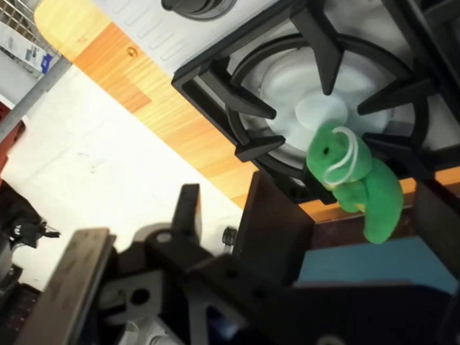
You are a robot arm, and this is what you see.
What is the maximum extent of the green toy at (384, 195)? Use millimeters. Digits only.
67
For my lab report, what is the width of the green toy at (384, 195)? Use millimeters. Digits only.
31
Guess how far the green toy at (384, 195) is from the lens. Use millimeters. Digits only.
210
